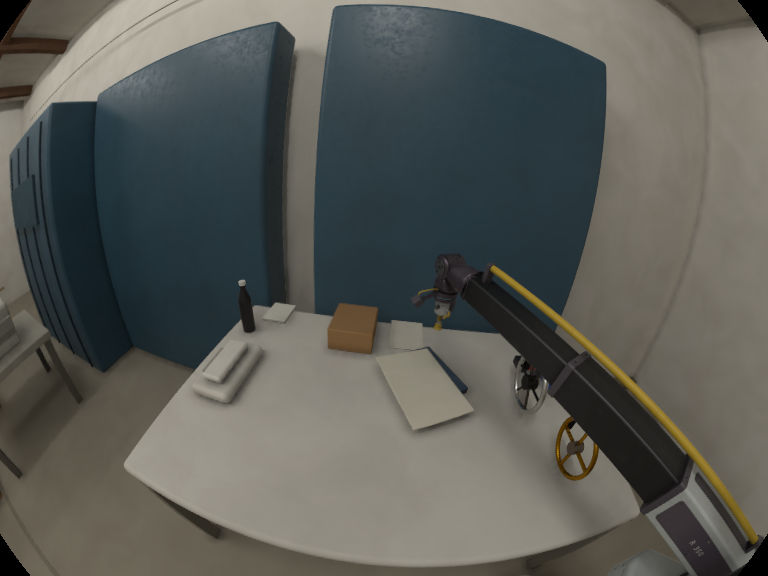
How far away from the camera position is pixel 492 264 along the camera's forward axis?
565mm

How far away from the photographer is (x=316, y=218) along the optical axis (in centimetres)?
118.2

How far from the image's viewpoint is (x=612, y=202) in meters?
1.272

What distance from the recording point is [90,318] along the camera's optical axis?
4.110 feet

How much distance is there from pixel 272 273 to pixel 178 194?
72.9 cm

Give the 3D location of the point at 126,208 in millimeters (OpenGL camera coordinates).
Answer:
(-1712, 529, -1201)

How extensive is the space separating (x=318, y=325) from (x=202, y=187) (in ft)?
3.096

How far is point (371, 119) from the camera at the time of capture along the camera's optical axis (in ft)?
3.225

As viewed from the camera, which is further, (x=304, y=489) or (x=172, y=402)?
(x=172, y=402)

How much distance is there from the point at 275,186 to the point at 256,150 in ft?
0.758

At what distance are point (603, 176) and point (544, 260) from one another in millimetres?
805

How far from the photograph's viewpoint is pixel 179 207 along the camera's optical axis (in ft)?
3.899

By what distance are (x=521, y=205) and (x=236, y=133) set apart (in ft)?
4.441

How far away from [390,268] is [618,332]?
6.499 feet

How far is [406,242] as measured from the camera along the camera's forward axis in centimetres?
119.6

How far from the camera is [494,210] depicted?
1.100 metres

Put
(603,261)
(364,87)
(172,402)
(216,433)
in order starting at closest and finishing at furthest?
(216,433) → (172,402) → (364,87) → (603,261)

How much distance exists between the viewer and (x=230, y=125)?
39.55 inches

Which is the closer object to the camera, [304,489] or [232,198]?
[304,489]

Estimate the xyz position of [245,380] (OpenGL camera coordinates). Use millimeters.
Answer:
(-490, -327, -851)

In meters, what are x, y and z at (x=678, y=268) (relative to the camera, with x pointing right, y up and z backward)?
(2.499, 0.165, -1.358)

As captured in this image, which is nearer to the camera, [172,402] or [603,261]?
[172,402]

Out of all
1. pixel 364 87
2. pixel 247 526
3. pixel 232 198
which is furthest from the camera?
pixel 232 198
